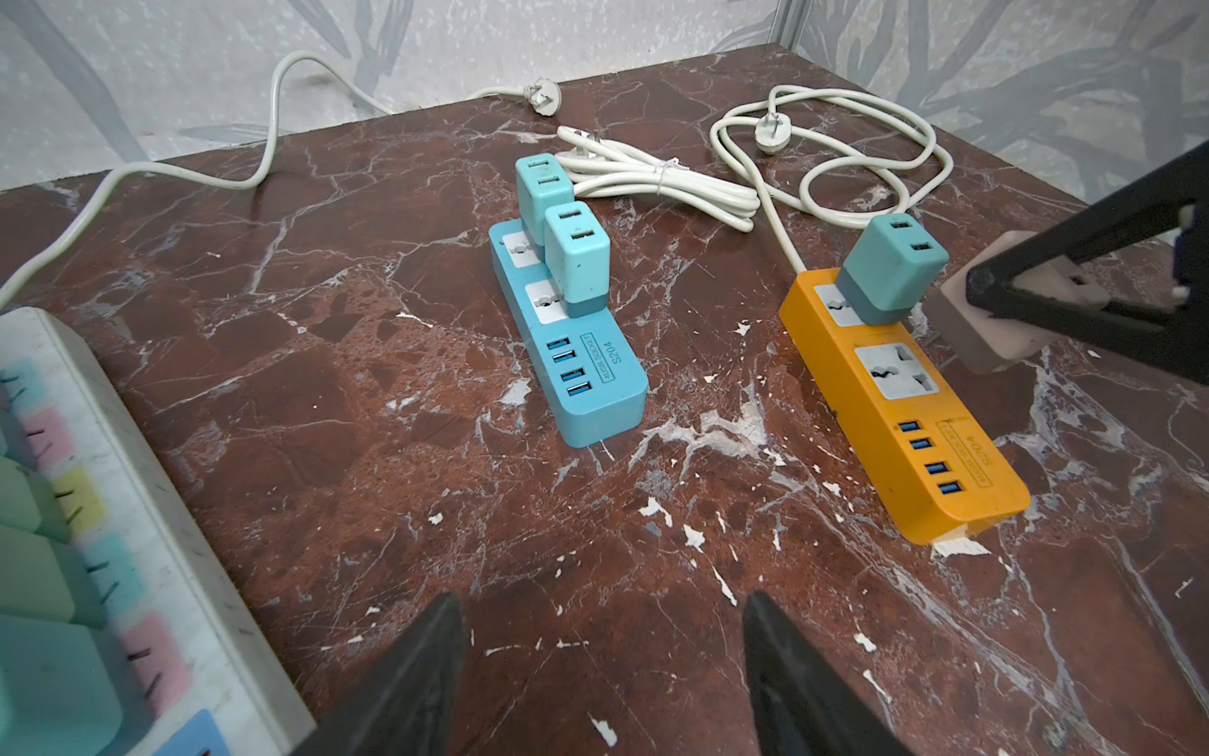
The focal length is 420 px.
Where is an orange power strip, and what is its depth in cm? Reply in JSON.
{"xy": [902, 418], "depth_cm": 21.9}
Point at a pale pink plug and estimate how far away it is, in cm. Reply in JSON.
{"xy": [954, 331], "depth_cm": 19.8}
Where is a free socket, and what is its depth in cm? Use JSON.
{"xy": [894, 372], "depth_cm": 24.0}
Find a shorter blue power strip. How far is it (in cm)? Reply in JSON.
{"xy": [576, 366], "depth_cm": 22.9}
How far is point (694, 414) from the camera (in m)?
0.251
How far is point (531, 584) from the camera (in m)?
0.195
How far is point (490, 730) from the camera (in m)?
0.165
